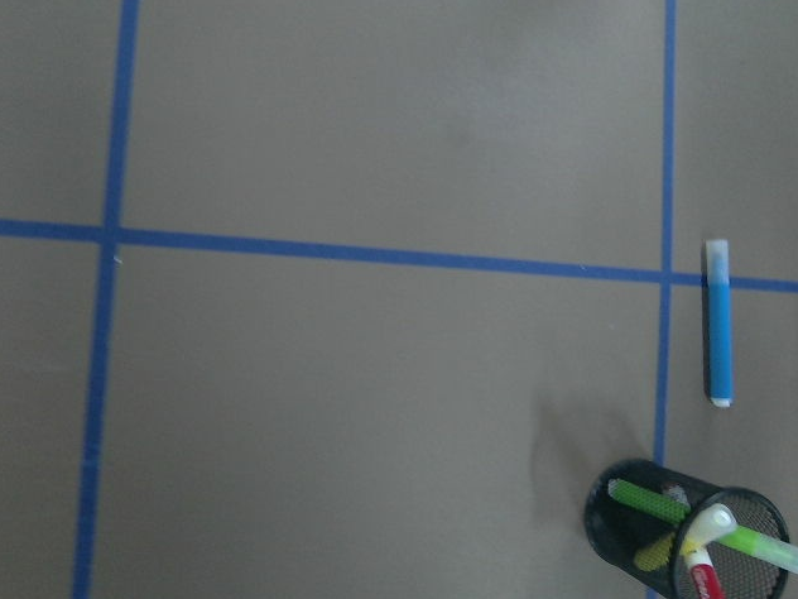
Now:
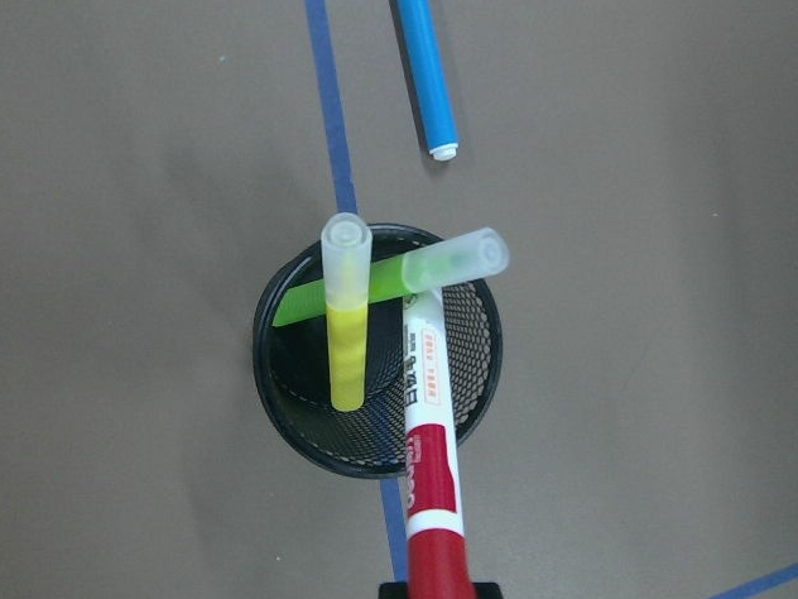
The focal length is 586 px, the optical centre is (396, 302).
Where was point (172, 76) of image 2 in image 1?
[582, 332]
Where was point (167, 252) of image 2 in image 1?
[558, 438]
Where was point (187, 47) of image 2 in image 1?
[593, 316]
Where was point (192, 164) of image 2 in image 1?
[582, 386]
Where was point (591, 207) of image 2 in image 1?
[795, 446]
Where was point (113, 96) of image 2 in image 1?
[550, 340]
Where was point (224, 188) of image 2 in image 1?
[595, 403]
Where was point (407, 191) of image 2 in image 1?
[693, 420]
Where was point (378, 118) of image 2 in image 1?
[685, 371]
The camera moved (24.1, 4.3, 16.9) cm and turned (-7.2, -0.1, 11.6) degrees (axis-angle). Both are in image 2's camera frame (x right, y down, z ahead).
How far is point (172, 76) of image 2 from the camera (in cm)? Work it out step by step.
Match in image 1: (582, 332)
Lens distortion: small
Corrected for the turn = (582, 332) rotated by (7.2, 0.1, -11.6) degrees = (579, 220)
Parallax in x = 579 - 172 = 407 px
Pixels from centre = 579 - 396 = 183 px
Depth = (focal length * move right - pixels from centre * move ahead) / parallax = (586 * 24.1 - 183 * 16.9) / 407 = (14122.6 - 3092.7) / 407 = 11029.9 / 407 = 27.1 cm
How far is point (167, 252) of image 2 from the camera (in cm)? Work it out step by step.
Match in image 1: (558, 438)
Lens distortion: small
Corrected for the turn = (558, 438) rotated by (7.2, 0.1, -11.6) degrees = (573, 328)
Parallax in x = 573 - 167 = 406 px
Pixels from centre = 573 - 396 = 177 px
Depth = (focal length * move right - pixels from centre * move ahead) / parallax = (586 * 24.1 - 177 * 16.9) / 406 = (14122.6 - 2991.3) / 406 = 11131.3 / 406 = 27.4 cm
